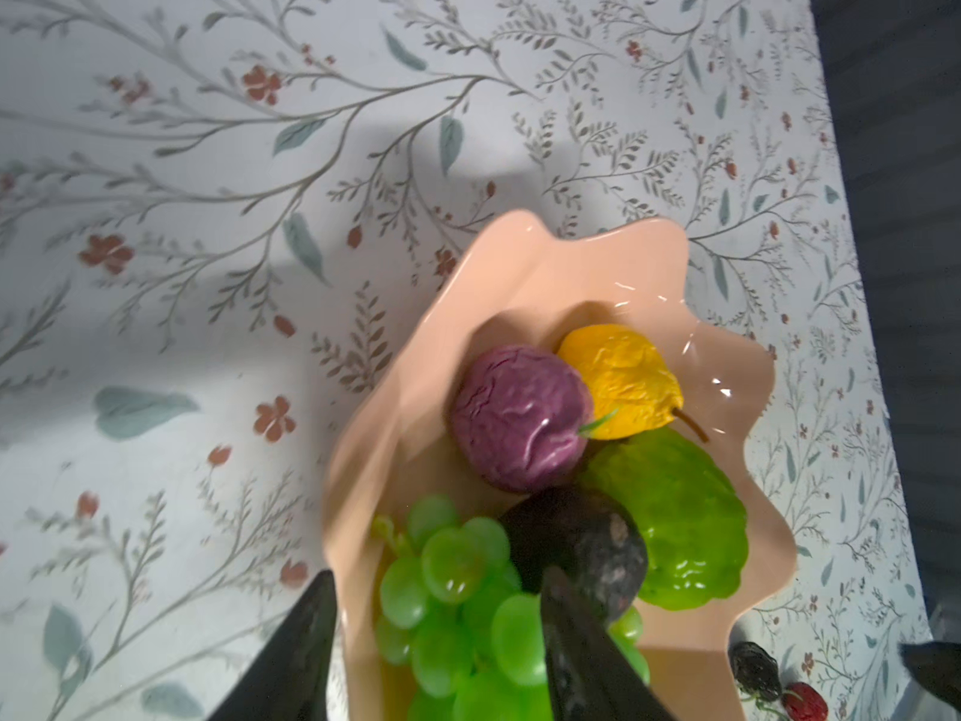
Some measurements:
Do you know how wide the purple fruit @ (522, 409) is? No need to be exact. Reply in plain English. The purple fruit @ (522, 409) is roughly 0.05 metres across.
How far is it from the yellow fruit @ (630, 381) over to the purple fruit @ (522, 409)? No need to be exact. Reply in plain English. Taking depth into account, the yellow fruit @ (630, 381) and the purple fruit @ (522, 409) are 0.06 metres apart.
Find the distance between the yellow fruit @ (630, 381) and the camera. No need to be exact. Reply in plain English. The depth of the yellow fruit @ (630, 381) is 0.18 metres.
